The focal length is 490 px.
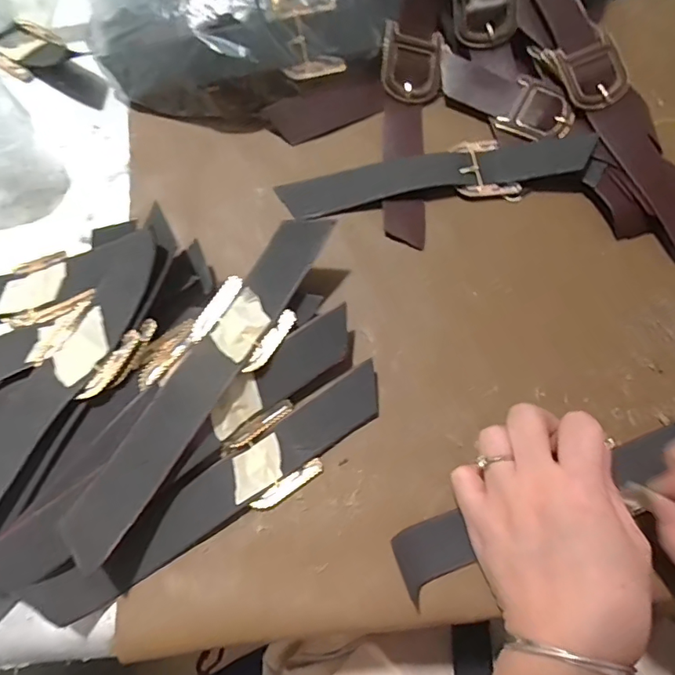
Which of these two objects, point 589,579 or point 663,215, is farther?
point 663,215

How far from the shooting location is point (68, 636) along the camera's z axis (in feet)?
0.879

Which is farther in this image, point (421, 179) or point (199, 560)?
point (421, 179)

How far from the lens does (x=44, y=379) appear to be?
27.5 cm

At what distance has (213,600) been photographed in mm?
278

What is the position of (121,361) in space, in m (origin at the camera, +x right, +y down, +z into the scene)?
(-0.123, 0.013, 0.282)

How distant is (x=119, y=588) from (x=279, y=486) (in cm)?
10.2

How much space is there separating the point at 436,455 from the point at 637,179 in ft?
0.800

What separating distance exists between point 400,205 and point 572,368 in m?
0.163

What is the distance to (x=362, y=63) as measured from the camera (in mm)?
370

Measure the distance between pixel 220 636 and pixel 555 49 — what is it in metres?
0.453

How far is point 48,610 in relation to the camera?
0.255 meters

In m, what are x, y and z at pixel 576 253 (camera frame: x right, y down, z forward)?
(0.172, -0.061, 0.358)

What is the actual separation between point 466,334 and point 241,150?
213 mm

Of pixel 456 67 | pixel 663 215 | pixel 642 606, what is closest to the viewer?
pixel 642 606

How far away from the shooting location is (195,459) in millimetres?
282

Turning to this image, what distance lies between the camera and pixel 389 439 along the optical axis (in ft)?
1.015

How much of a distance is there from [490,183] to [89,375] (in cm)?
30.0

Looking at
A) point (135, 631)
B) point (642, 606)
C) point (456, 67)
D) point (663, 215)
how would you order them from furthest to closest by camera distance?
point (456, 67) > point (663, 215) > point (135, 631) > point (642, 606)

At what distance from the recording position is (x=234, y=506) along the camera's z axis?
0.942ft

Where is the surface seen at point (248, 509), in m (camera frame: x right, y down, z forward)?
(-0.052, 0.101, 0.288)

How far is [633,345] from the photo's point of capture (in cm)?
33.2
